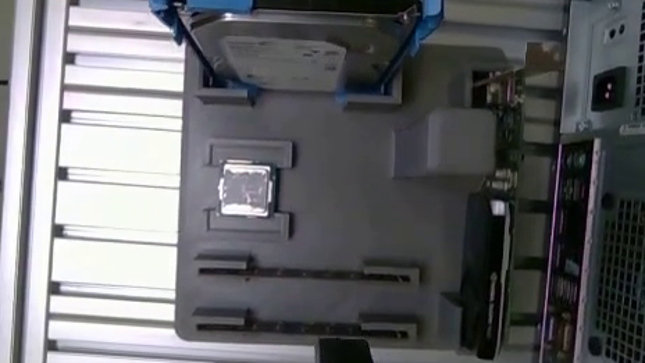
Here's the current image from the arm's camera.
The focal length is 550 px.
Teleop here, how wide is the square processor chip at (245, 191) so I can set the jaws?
3.5 centimetres

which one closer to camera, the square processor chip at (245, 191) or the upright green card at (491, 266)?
the upright green card

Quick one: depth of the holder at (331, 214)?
36.7 centimetres

